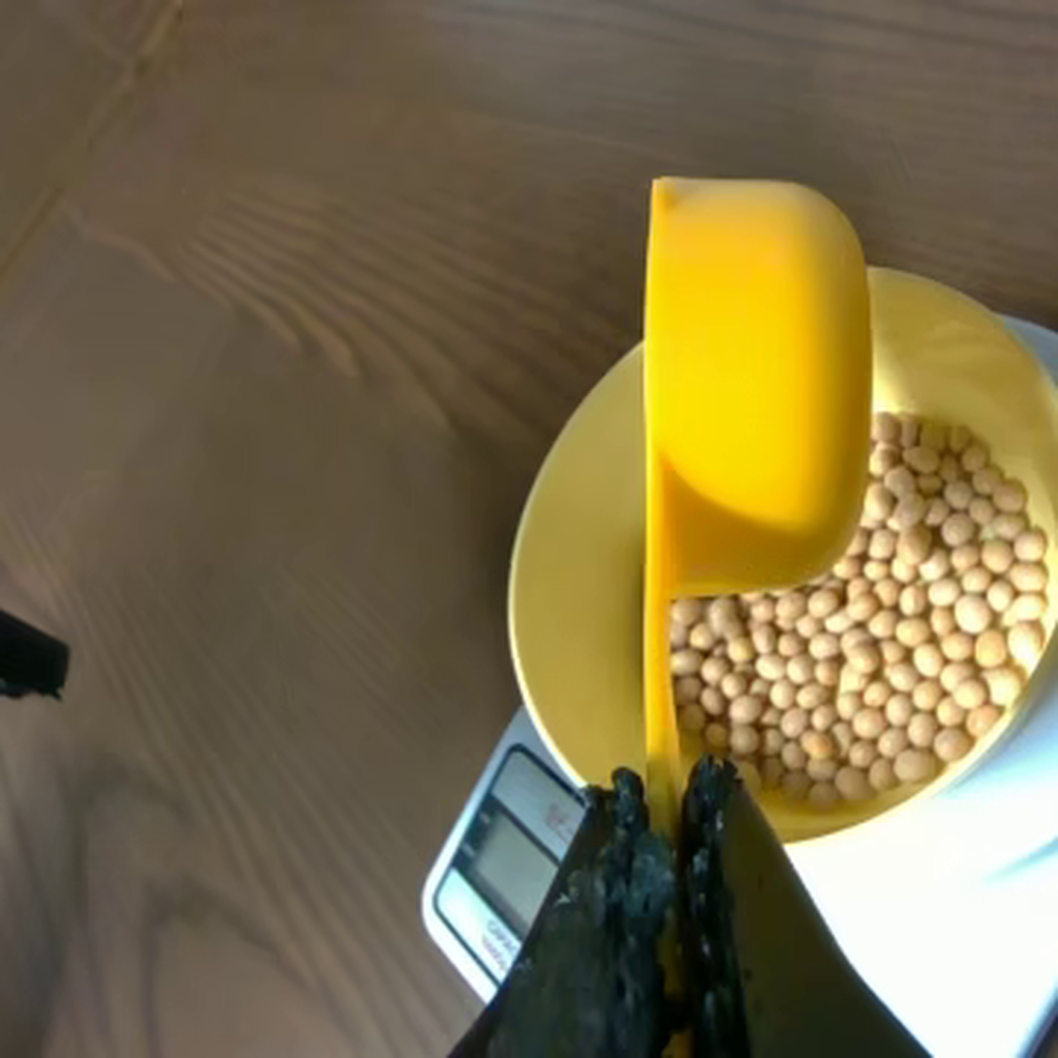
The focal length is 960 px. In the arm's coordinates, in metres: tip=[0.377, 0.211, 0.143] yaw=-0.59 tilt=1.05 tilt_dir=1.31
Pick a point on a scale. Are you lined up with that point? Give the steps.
Scale: at (968, 891)
Going straight down, the gripper lands at: (956, 978)
Gap right in the picture ≈ 0.005 m
Gap up in the picture ≈ 0.016 m
Picture right, in the arm's axes = (cos(yaw), sin(yaw)) = (cos(-0.59), sin(-0.59)) = (0.831, -0.556)
Picture up, in the arm's axes = (-sin(yaw), cos(yaw)) = (0.556, 0.831)
Move = gap right × picture right + gap up × picture up = 0.005 × (0.831, -0.556) + 0.016 × (0.556, 0.831) = (0.013, 0.011) m
Goal = tip + move = (0.377, 0.211) + (0.013, 0.011) = (0.390, 0.222) m
Length of the move = √(0.013² + 0.011²) = 0.017 m
Lined up (within 0.02 m)? 0.017 < 0.02, so yes
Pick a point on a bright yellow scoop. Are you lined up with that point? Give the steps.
Bright yellow scoop: at (759, 351)
Going straight down, the gripper lands at: (956, 978)
Gap right in the picture ≈ 0.018 m (as if seen from straight overhead; perspective puts the point's pixel left of the landing spot)
Gap up in the picture ≈ 0.058 m
Picture right, in the arm's axes = (cos(yaw), sin(yaw)) = (cos(-0.59), sin(-0.59)) = (0.831, -0.556)
Picture up, in the arm's axes = (-sin(yaw), cos(yaw)) = (0.556, 0.831)
Move = gap right × picture right + gap up × picture up = 0.018 × (0.831, -0.556) + 0.058 × (0.556, 0.831) = (0.047, 0.038) m
Goal = tip + move = (0.377, 0.211) + (0.047, 0.038) = (0.424, 0.249) m
Length of the move = √(0.047² + 0.038²) = 0.060 m
Lined up (within 0.02 m)? 0.060 ≥ 0.02, so no
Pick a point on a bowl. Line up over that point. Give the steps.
Bowl: at (956, 371)
Going straight down, the gripper lands at: (956, 978)
Gap right in the picture ≈ 0.029 m
Gap up in the picture ≈ 0.105 m
Picture right, in the arm's axes = (cos(yaw), sin(yaw)) = (cos(-0.59), sin(-0.59)) = (0.831, -0.556)
Picture up, in the arm's axes = (-sin(yaw), cos(yaw)) = (0.556, 0.831)
Move = gap right × picture right + gap up × picture up = 0.029 × (0.831, -0.556) + 0.105 × (0.556, 0.831) = (0.082, 0.071) m
Goal = tip + move = (0.377, 0.211) + (0.082, 0.071) = (0.459, 0.282) m
Length of the move = √(0.082² + 0.071²) = 0.108 m
Lined up before moving (within 0.02 m)? 0.108 ≥ 0.02, so no
